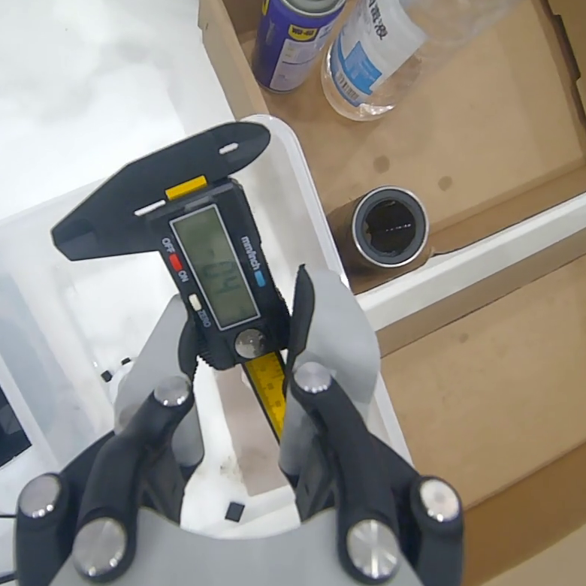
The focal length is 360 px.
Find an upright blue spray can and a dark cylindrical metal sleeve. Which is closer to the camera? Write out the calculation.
Upright blue spray can: pixel (295, 22), depth ≈ 18.9 cm
Dark cylindrical metal sleeve: pixel (384, 232), depth ≈ 23.9 cm
Depths: 18.9 < 23.9
Closer: upright blue spray can
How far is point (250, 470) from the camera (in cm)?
30.7
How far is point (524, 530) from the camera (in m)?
0.29
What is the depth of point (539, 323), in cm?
31.5
